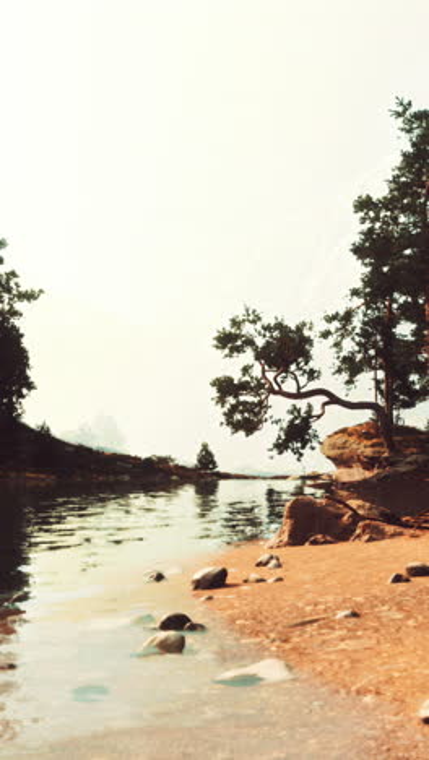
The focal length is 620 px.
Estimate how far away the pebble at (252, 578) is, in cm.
849.2
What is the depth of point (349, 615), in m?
5.812
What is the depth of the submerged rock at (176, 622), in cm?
608.2
